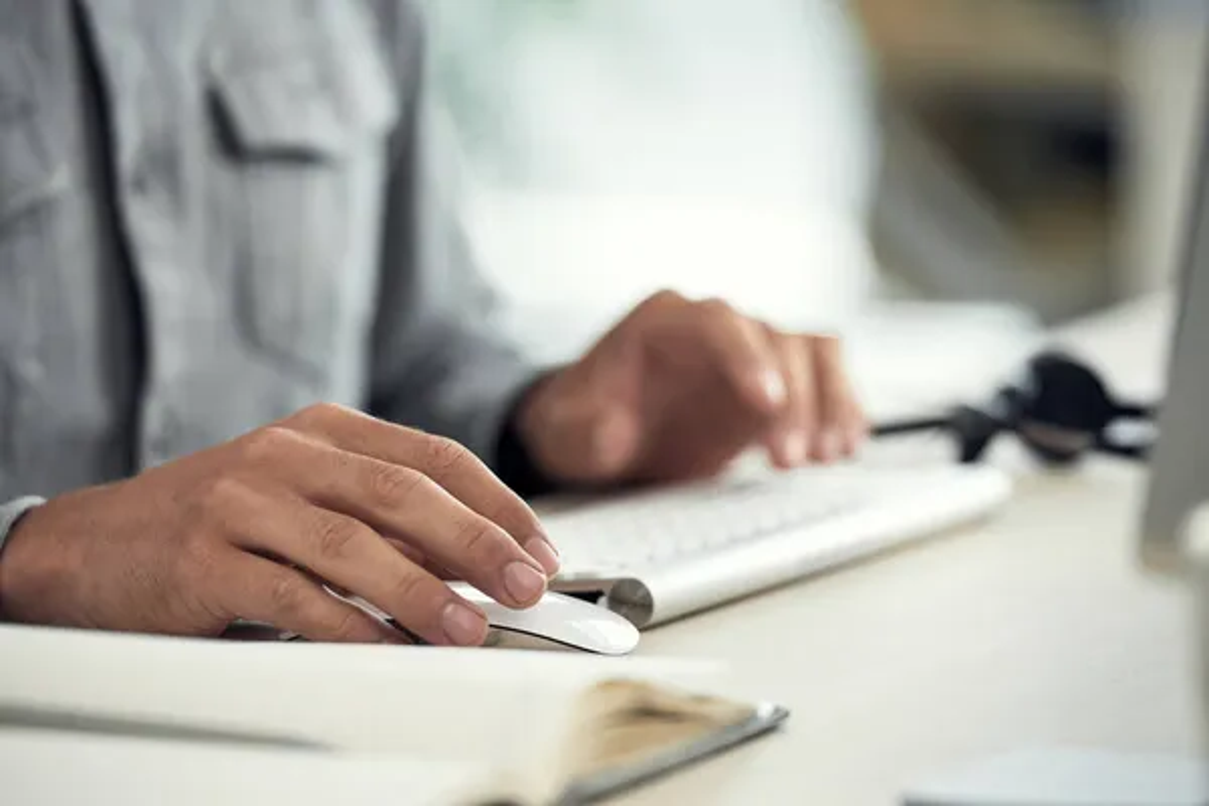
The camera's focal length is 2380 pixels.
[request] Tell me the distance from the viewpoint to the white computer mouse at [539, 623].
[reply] 27.8 in.
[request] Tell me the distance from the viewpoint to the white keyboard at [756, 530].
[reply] 34.3 in.
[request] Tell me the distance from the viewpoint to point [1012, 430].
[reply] 45.3 in.
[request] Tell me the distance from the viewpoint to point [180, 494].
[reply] 29.9 in.
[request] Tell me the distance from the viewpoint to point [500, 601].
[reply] 28.0 in.
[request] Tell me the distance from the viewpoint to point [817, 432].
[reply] 41.5 in.
